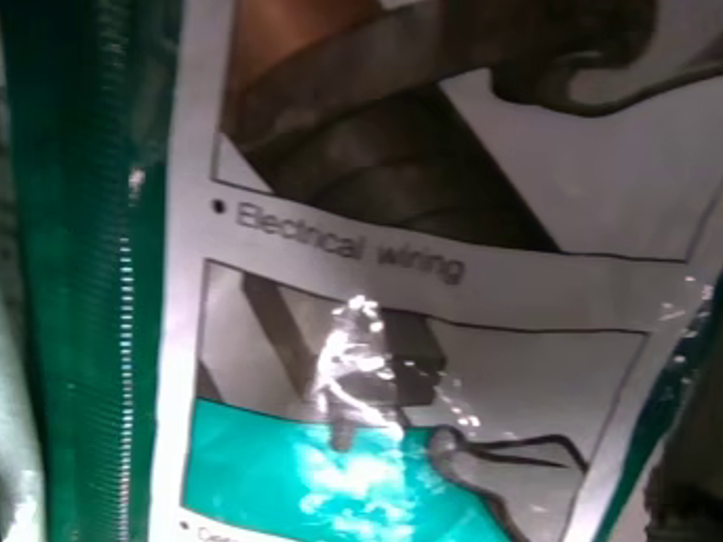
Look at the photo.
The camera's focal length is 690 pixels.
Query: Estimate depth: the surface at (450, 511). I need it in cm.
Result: 8.6
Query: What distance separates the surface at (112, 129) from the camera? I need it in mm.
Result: 67
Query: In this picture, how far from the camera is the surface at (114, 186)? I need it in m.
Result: 0.070
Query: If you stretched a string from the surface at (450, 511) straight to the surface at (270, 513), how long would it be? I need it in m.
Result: 0.023
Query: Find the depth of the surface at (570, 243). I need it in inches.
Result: 2.8
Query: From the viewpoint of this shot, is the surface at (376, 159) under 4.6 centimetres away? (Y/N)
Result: N
